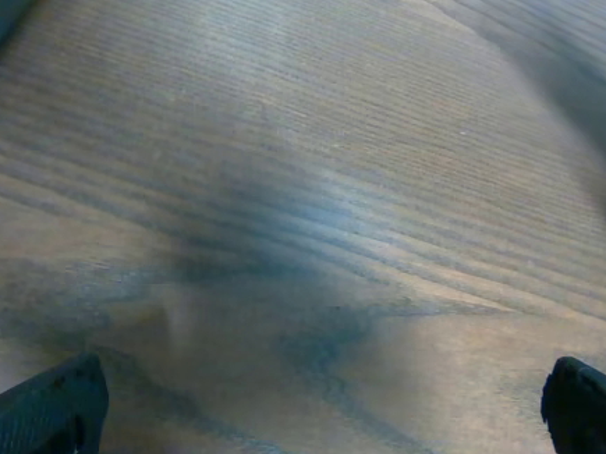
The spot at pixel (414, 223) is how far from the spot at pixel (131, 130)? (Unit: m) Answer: Roughly 0.14 m.
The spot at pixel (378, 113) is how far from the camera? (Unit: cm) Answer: It's roughly 24 cm from the lens.
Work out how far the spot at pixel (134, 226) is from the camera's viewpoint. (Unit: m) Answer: 0.18 m or so.
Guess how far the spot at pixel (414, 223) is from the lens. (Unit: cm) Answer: About 22 cm from the camera.
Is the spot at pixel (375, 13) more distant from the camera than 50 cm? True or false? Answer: False
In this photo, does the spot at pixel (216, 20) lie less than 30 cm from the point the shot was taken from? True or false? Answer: True
